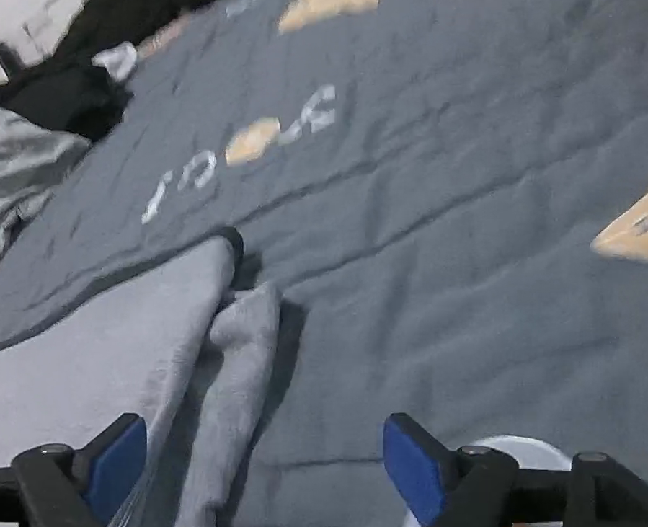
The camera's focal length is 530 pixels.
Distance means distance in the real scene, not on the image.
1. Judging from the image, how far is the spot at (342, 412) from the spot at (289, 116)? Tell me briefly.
Around 319 millimeters.
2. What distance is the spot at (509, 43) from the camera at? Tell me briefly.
Around 375 millimeters.
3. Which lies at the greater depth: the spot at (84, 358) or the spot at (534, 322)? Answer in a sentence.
The spot at (84, 358) is further away.
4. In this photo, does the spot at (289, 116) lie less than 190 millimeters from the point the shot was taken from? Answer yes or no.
no
